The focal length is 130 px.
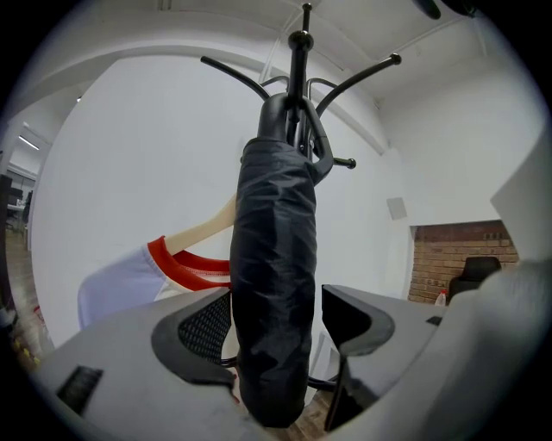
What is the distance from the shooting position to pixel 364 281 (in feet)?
2.43

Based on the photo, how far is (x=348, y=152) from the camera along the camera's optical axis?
78.3 centimetres

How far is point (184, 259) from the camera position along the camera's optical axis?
0.423ft

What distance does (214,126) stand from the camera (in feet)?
1.40

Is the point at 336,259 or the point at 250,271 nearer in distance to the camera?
the point at 250,271

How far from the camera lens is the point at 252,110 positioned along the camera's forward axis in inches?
19.80

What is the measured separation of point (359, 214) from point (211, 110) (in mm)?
973

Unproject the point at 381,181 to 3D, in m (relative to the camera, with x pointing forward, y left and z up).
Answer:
(0.991, -0.977, 0.361)

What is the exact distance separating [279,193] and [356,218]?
81.2 centimetres

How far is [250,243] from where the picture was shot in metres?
0.10

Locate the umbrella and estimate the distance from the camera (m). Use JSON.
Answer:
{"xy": [273, 283], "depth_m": 0.092}

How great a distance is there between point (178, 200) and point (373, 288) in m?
1.31

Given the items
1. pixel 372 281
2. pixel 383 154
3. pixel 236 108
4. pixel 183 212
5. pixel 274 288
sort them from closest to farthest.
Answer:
pixel 274 288
pixel 183 212
pixel 236 108
pixel 372 281
pixel 383 154

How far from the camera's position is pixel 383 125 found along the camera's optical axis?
116.6 centimetres

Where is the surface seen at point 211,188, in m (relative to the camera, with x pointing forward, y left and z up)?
(0.411, 0.220, 0.109)

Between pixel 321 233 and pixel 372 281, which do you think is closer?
pixel 321 233

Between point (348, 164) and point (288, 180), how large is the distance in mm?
198

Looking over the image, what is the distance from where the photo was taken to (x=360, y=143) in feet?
2.94
